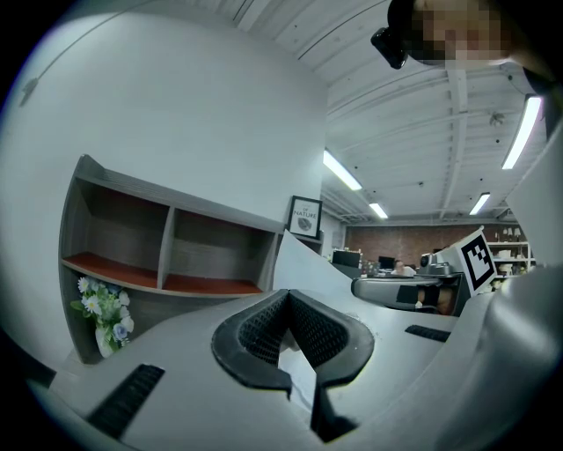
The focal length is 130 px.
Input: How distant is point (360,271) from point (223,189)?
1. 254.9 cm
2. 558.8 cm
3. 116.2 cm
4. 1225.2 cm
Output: 1.
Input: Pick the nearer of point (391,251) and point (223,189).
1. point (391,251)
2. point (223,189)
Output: 2.
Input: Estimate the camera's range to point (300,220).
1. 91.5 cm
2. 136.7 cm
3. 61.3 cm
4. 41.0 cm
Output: 3.
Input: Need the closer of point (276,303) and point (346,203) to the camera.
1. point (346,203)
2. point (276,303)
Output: 2.
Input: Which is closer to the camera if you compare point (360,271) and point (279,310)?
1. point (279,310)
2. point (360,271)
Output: 1.
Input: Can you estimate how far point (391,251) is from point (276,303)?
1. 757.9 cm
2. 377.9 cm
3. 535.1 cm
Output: 3.
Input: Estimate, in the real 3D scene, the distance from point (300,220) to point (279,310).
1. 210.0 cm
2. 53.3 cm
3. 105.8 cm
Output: 2.
